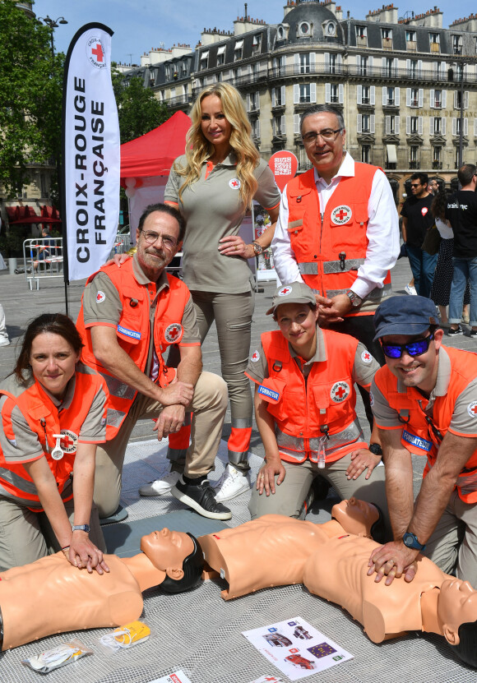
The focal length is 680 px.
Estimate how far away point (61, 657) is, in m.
2.340
